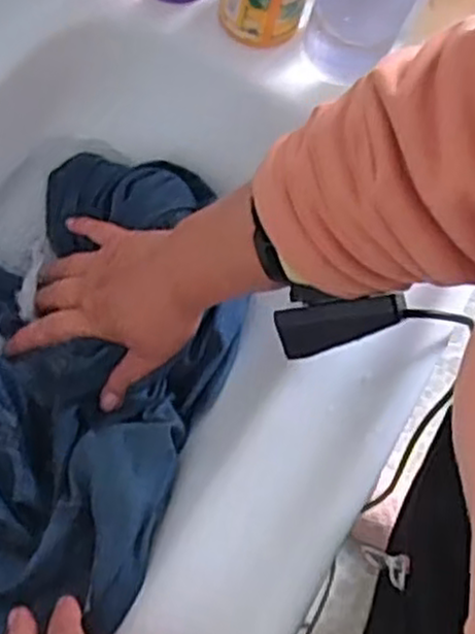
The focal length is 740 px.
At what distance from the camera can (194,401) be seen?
51.5 centimetres

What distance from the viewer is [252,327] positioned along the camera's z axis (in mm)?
509

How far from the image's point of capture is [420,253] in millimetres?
355

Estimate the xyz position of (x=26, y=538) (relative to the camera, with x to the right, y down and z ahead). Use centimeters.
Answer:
(-12.8, 12.9, 47.3)

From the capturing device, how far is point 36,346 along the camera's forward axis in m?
0.531

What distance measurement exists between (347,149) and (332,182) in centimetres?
2.1

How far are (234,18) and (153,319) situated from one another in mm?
226

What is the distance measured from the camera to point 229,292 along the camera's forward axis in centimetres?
44.6

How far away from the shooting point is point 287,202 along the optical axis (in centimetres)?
38.6

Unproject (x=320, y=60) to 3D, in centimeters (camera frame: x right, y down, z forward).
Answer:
(6.2, -18.8, 52.6)

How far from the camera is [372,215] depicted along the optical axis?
0.347 metres

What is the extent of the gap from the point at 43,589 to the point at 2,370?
0.442 feet

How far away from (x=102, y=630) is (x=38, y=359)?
17.6 cm

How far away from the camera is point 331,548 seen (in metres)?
0.452

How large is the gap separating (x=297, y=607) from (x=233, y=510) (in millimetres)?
62

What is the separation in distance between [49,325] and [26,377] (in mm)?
39

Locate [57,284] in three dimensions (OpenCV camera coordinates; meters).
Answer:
(-0.135, -0.026, 0.552)

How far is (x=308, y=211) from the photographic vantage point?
37.7 centimetres
